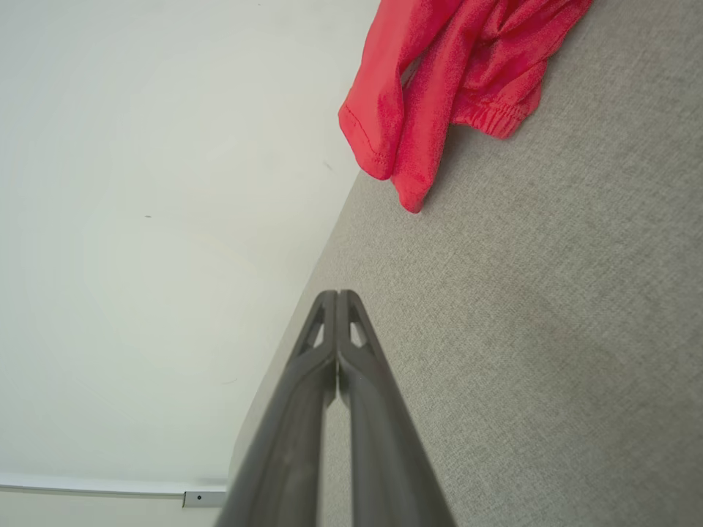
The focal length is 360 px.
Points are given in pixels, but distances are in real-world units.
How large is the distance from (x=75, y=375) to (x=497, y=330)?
34.04 inches

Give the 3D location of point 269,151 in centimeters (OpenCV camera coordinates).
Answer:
(-12.3, -16.8, 54.1)

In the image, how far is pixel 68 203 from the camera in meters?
0.522

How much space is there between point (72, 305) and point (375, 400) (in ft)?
2.471

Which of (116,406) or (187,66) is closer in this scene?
(187,66)

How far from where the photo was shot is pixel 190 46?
1.472 feet

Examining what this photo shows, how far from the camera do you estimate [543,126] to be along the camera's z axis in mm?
174

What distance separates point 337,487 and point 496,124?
0.863 feet

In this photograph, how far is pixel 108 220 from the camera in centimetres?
55.2

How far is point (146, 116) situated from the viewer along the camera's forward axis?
0.484 m

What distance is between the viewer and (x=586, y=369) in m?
0.134

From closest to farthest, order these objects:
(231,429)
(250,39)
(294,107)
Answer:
(250,39)
(294,107)
(231,429)

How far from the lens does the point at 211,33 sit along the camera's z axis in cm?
44.4

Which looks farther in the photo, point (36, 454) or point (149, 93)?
point (36, 454)

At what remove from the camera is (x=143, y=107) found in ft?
1.566

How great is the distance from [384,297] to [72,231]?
54.5 centimetres

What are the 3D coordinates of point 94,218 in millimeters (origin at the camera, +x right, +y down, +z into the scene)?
(-396, -69, 544)

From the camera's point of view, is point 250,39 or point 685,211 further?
point 250,39

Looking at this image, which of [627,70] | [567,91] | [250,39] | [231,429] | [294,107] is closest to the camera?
[627,70]

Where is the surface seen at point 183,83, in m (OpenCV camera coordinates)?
(-0.224, -0.240, 0.471)

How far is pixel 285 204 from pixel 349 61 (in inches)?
9.22

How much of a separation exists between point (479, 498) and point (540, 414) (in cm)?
5.1

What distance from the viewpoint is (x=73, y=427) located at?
0.792 m
